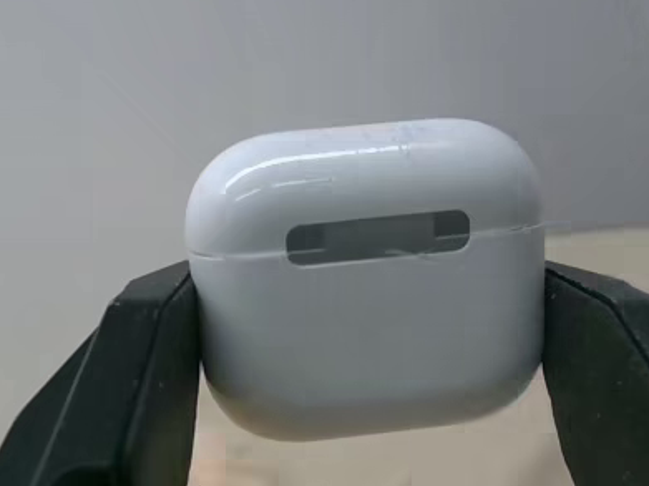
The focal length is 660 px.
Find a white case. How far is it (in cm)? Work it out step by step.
Position in the image: (365, 274)
Edges: (199, 296), (543, 260)
Size in pixels = √((543 − 199)² + (296 − 260)²) = 346 px
Real size ≈ 4.7 cm
Depth = focal length × real size / size in pixels = 660 × 4.7 / 346 = 9.0 cm
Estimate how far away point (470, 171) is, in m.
0.08
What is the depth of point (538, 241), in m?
0.09
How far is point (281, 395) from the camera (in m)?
0.09
